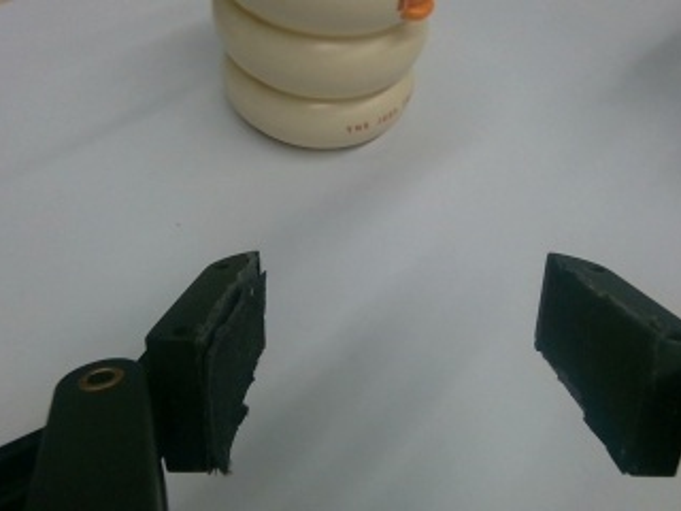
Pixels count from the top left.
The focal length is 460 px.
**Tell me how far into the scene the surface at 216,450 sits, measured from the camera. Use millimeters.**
~73 millimeters

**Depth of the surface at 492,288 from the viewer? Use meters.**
~0.21 meters

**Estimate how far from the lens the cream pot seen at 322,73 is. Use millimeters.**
~197 millimeters

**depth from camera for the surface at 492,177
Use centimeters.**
~25 centimeters

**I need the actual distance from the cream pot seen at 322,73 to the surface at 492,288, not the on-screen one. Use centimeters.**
~12 centimeters

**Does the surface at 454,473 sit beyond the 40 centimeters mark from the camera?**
No

